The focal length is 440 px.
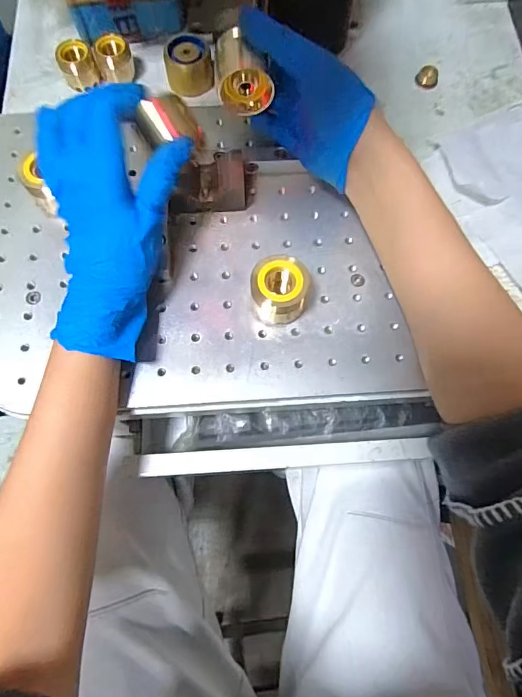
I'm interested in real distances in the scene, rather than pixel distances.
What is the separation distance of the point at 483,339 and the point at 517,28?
0.360m

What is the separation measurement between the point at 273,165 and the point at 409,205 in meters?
0.129

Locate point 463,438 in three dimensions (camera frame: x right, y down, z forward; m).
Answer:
(0.129, 0.057, 0.281)

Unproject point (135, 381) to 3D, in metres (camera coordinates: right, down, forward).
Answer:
(-0.091, 0.024, 0.319)

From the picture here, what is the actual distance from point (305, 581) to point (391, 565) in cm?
8.8

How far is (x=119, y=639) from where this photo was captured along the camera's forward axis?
1.167 feet

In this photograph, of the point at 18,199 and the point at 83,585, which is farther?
the point at 18,199

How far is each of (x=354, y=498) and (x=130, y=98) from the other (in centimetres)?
37.2

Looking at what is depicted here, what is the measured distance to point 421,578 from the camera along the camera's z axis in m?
0.402

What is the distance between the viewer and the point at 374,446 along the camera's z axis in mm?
348

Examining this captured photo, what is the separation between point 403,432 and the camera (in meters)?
0.373

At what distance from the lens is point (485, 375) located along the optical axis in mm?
288

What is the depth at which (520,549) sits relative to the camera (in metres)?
0.247

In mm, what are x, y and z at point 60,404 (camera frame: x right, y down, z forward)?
(-122, 34, 268)

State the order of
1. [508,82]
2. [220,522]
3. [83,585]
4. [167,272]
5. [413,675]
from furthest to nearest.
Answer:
[220,522] > [508,82] > [413,675] > [167,272] > [83,585]

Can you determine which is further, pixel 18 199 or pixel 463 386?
pixel 18 199

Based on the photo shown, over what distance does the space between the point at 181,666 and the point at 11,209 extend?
0.412m

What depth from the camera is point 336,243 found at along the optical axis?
1.172 ft

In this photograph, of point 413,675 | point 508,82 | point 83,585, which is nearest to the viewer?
point 83,585

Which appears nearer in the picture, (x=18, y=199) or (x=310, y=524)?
(x=18, y=199)

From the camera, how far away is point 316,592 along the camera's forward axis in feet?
1.405

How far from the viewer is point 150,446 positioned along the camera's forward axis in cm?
38.7

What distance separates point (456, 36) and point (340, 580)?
539 millimetres
